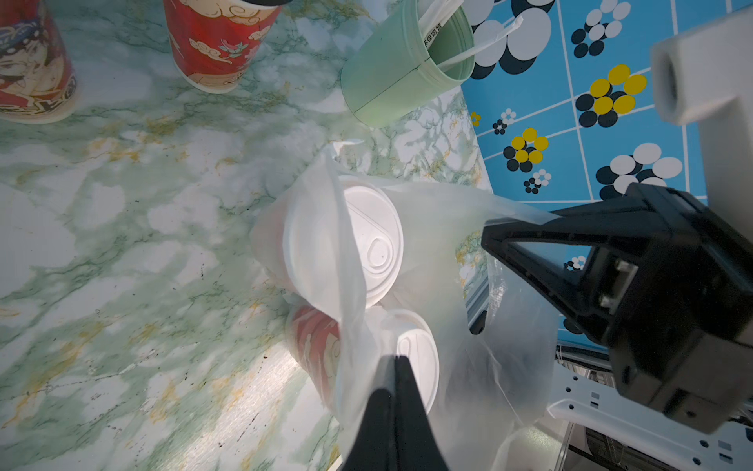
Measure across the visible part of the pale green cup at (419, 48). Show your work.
Real span ≈ 18.1 cm
Opposite edges: (342, 91), (468, 22)
Apparent span = √((468 - 342)² + (91 - 22)²) = 144 px
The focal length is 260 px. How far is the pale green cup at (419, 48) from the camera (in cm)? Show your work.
Depth = focal length · real span / apparent span = 260 · 18.1 / 144 = 32.7 cm
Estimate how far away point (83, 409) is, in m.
0.21
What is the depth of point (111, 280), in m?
0.23
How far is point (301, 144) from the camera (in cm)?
33.9
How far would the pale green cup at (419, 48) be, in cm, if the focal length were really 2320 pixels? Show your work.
Depth = focal length · real span / apparent span = 2320 · 18.1 / 144 = 291.6 cm
